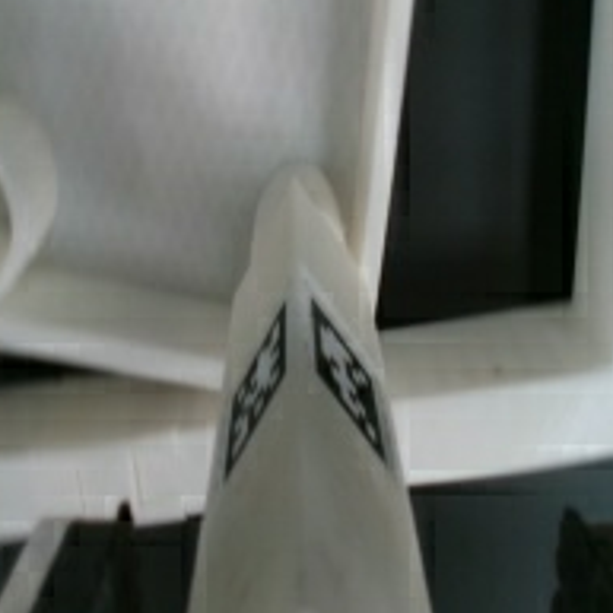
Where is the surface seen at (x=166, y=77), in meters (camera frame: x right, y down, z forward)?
(-0.048, -0.044, 0.171)

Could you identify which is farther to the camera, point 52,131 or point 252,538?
point 52,131

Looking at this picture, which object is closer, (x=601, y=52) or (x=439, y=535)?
(x=601, y=52)

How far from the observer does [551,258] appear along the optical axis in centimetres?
19.4

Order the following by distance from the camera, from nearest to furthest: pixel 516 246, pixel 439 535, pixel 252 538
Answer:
pixel 252 538 → pixel 516 246 → pixel 439 535

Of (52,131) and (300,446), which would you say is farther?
(52,131)

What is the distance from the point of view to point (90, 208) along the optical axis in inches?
7.10

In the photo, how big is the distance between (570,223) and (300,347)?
0.481 feet

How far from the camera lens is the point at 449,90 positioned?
6.96 inches

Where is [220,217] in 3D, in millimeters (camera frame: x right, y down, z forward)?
(-31, -18, 183)

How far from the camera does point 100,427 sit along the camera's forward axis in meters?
0.180

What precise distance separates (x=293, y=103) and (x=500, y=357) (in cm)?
9.1

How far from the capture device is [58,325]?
17.1 centimetres

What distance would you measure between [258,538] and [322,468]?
1.5 centimetres

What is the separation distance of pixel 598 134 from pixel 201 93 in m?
0.138

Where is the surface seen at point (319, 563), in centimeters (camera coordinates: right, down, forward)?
(0.2, 2.0, 7.0)

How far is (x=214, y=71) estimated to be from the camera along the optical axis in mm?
171

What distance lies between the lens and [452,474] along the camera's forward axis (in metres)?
0.179

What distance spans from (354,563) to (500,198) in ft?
0.447

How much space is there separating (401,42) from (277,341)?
96 mm

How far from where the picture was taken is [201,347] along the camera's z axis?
171mm

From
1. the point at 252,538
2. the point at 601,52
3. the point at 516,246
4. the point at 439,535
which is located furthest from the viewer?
the point at 439,535

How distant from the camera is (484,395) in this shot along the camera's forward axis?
0.173 metres
